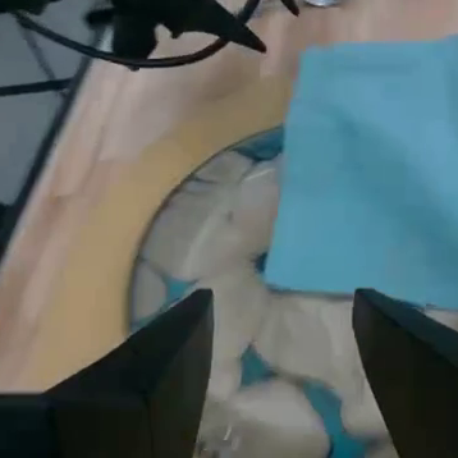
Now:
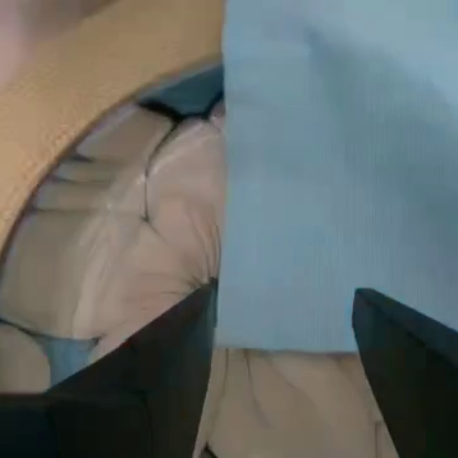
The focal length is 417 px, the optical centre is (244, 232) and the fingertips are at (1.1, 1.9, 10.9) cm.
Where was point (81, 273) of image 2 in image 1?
[189, 243]
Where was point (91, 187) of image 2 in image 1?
[200, 196]
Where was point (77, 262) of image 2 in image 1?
[187, 237]
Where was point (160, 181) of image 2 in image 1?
[241, 194]
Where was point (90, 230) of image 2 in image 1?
[197, 220]
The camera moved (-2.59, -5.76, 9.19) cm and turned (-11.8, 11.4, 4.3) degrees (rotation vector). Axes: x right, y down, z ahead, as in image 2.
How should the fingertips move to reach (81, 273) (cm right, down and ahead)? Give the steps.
In image 1: (189, 243)
Lens distortion: small
Without the rotation = (189, 243) rotated by (11.8, -11.4, -4.3) degrees = (97, 162)
Parallax in y = 162 - 273 = -111 px
Pixels from centre = 162 - 232 = -70 px
Depth = (focal length × move down - pixels from centre × move ahead) / parallax = (417 × (-5.76) - (-70) × 9.19) / (-111) = (-2401.92 - (-643.3)) / (-111) = -1758.62 / (-111) = 15.8 cm
Right of the camera = (x - centre x) × depth / focal length = (81 - 244) × 15.8 / 417 = -6.2 cm
Down from the camera = (y - centre y) × depth / focal length = (273 - 232) × 15.8 / 417 = 1.6 cm
From the fingertips = (right, down, depth) - fingertips = (-6.2, 1.6, 15.8) - (1.1, 1.9, 10.9) = (-7.3, -0.3, 4.9) cm
Between the fingers? no
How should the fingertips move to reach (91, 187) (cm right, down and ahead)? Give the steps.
In image 1: (200, 196)
Lens distortion: small
Without the rotation = (200, 196) rotated by (11.8, -11.4, -4.3) degrees = (103, 110)
Parallax in y = 110 - 187 = -77 px
Pixels from centre = 110 - 232 = -122 px
Depth = (focal length × move down - pixels from centre × move ahead) / parallax = (417 × (-5.76) - (-122) × 9.19) / (-77) = (-2401.92 - (-1121.18)) / (-77) = -1280.74 / (-77) = 16.6 cm
Right of the camera = (x - centre x) × depth / focal length = (91 - 244) × 16.6 / 417 = -6.1 cm
Down from the camera = (y - centre y) × depth / focal length = (187 - 232) × 16.6 / 417 = -1.8 cm
From the fingertips = (right, down, depth) - fingertips = (-6.1, -1.8, 16.6) - (1.1, 1.9, 10.9) = (-7.2, -3.7, 5.7) cm
Between the fingers? no
